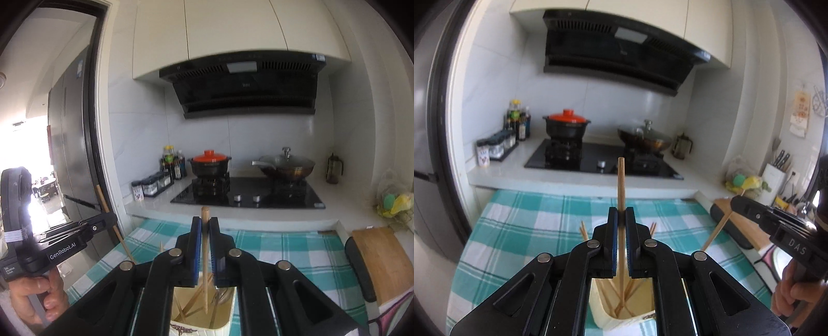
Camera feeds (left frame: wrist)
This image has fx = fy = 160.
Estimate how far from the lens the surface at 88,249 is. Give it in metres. 1.185 metres
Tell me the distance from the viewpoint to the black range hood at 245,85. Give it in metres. 0.784 metres
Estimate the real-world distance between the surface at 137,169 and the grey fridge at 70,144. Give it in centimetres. 54.5 centimetres
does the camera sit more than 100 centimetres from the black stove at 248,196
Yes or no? No
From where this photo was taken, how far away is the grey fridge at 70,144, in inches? 30.3 inches
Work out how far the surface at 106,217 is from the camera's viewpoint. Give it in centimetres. 17.2 centimetres
